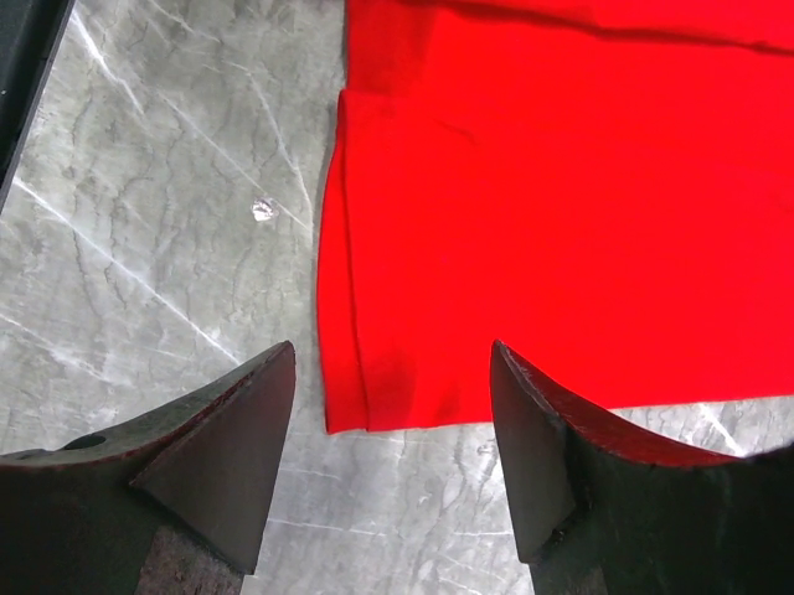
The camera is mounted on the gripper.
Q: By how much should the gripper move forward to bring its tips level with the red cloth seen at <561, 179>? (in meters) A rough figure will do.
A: 0.08 meters
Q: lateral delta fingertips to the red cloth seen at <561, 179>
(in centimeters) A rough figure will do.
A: right: 7 centimeters
